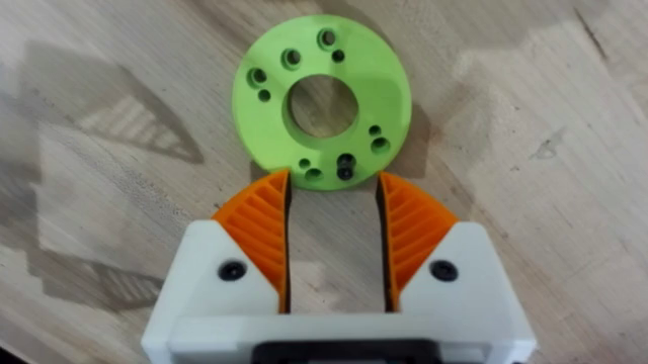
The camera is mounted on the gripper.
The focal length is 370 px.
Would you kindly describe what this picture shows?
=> A white gripper with orange ribbed fingers is held over a pale wooden surface, near a lime-green ring with several small holes.
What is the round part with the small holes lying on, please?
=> A pale wooden surface
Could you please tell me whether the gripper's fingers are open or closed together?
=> Open
The green disc at [320, 101] is it farther from camera than the surface at [199, 231]? Yes or no?
=> yes
Depth-wise, the surface at [332, 72] or the surface at [113, 194]: which comes first?
=> The surface at [332, 72], I think.
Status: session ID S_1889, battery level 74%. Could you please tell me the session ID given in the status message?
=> S_1889
